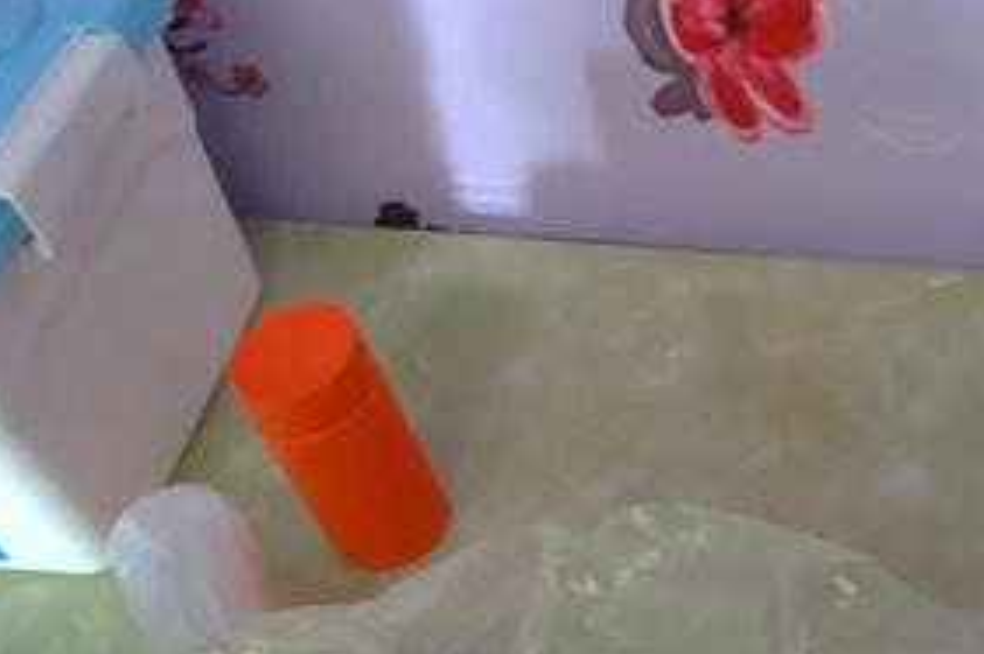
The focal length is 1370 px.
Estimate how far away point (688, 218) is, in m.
0.659
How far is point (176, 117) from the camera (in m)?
0.592
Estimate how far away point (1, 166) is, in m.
0.486
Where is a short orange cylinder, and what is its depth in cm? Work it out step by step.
Location: (323, 407)
Opposite edges: (282, 470), (399, 406)
Span in the image = √((399 − 282)² + (470 − 406)²) = 133 px
Physical span ≈ 5.0 cm
Distance from the camera = focal length × physical span ÷ span in the image = 1370 × 5.0 ÷ 133 = 51.5 cm
